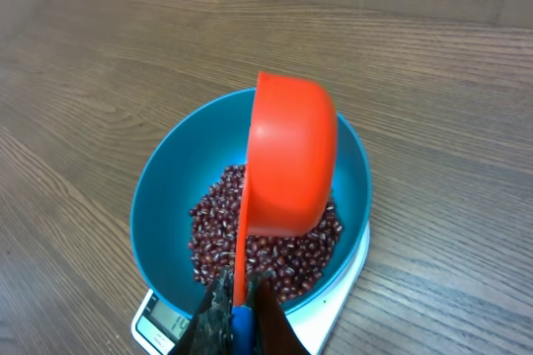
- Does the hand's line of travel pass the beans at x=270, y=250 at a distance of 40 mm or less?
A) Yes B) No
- B
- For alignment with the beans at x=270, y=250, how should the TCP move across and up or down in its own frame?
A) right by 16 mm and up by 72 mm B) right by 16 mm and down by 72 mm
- B
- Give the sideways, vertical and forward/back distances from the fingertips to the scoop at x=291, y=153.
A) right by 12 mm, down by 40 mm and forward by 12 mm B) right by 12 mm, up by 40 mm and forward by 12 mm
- B
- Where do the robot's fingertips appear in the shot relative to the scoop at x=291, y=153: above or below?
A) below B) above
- A
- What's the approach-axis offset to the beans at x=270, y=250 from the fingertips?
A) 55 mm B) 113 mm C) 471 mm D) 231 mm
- B
